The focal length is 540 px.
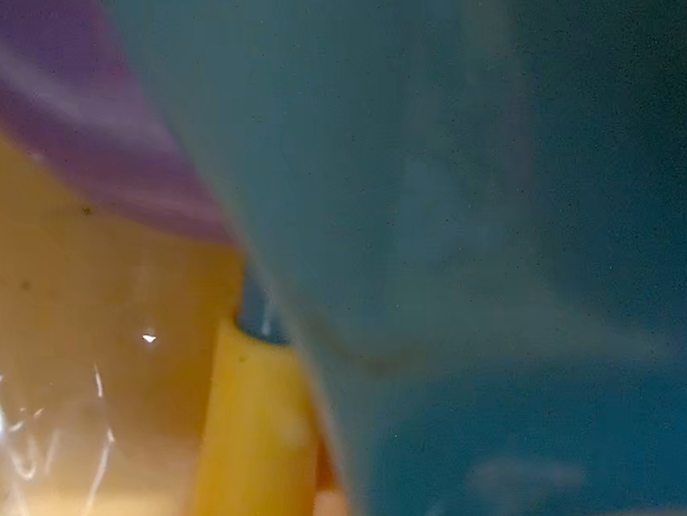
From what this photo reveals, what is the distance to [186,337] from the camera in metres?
0.093

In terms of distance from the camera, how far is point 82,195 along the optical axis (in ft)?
0.273

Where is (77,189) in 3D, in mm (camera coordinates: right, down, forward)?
(-37, -9, 82)

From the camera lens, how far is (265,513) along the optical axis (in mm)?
77

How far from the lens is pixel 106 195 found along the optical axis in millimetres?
83

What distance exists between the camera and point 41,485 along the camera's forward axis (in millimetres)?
99

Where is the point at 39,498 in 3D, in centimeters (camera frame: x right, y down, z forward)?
(-5.2, 4.0, 10.0)

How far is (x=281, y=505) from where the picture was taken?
0.254 ft

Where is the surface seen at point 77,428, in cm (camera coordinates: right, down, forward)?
(-4.4, 2.7, 9.6)

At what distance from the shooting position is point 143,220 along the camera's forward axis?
85mm

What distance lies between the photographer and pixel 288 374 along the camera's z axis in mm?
73

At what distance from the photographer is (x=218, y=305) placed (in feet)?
0.300

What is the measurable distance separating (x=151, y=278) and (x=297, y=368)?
0.031 metres
